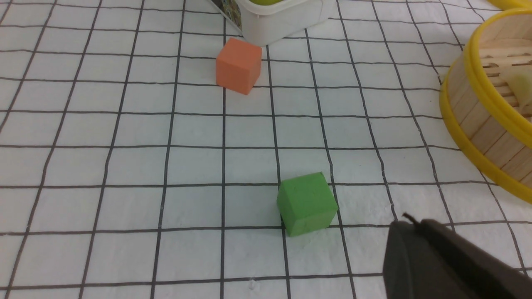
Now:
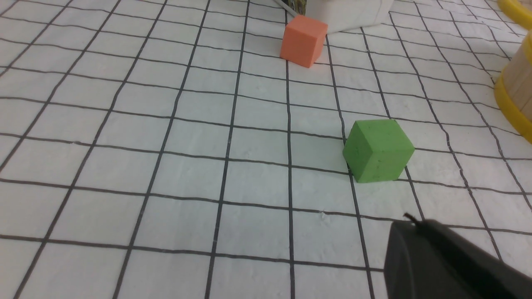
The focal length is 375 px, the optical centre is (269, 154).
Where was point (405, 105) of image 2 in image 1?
[344, 130]
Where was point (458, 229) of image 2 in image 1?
[382, 277]
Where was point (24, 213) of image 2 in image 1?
out of view
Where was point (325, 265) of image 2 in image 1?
out of view
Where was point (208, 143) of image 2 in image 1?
[141, 212]
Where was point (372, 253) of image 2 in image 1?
out of view
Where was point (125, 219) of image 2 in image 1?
out of view
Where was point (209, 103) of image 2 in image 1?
[142, 160]
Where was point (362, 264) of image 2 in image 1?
out of view
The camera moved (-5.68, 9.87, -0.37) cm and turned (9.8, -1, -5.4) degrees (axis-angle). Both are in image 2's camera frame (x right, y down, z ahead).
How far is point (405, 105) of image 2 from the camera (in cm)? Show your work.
Same point in image 1: (344, 130)
Lens distortion: small
With the camera's turn undone = (344, 130) rotated by (-9.8, 1, 5.4) degrees = (350, 202)
Shift in y = 202 - 105 = 97 px
Pixels from centre = 202 - 154 = 48 px
Depth = (focal length × move down - pixels from centre × move ahead) / shift = (375 × 9.87 - 48 × (-0.37)) / 97 = (3701.25 - (-17.76)) / 97 = 3719.01 / 97 = 38.3 cm
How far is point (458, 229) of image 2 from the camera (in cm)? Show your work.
Same point in image 1: (382, 277)
Lens distortion: small
With the camera's turn undone = (382, 277) rotated by (-9.8, 1, 5.4) degrees = (382, 366)
Shift in y = 366 - 229 = 137 px
Pixels from centre = 366 - 154 = 212 px
Depth = (focal length × move down - pixels from centre × move ahead) / shift = (375 × 9.87 - 212 × (-0.37)) / 137 = (3701.25 - (-78.44)) / 137 = 3779.69 / 137 = 27.6 cm
